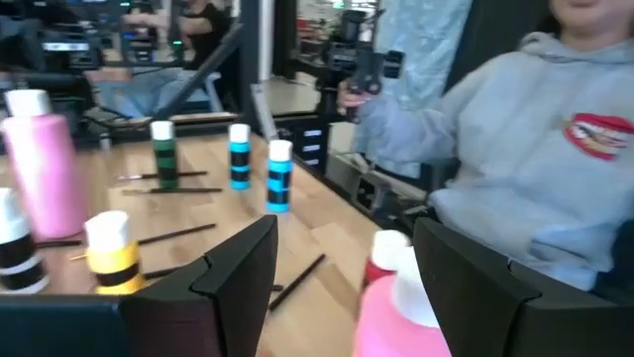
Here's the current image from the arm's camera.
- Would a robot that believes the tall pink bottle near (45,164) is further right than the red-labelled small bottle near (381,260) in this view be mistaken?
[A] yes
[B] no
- [A]
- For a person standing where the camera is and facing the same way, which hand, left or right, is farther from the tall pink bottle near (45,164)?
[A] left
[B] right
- [B]
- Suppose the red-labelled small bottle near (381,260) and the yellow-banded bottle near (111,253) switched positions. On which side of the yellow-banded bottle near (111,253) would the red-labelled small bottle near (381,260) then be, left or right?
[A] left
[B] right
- [A]
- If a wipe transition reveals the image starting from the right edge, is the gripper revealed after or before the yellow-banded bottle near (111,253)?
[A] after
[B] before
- [B]
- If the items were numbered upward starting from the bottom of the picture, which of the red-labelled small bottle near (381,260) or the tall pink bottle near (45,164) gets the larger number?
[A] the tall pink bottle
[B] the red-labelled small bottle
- [A]
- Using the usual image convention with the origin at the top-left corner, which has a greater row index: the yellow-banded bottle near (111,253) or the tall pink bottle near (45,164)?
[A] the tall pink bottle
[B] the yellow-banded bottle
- [B]
